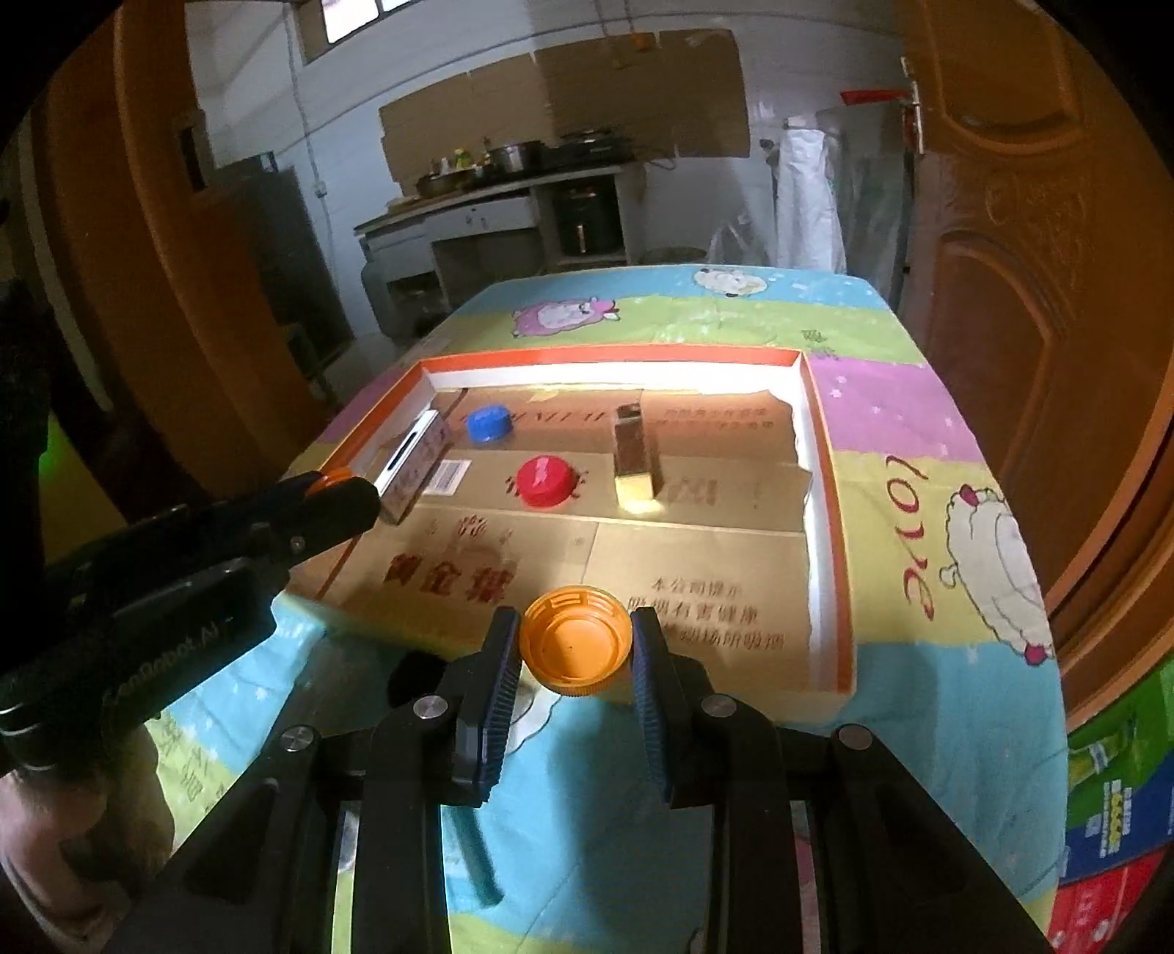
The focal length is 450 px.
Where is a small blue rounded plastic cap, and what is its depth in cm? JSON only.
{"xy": [486, 425], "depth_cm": 29.0}
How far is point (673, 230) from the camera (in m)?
1.751
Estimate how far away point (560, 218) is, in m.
1.524
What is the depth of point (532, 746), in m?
0.155
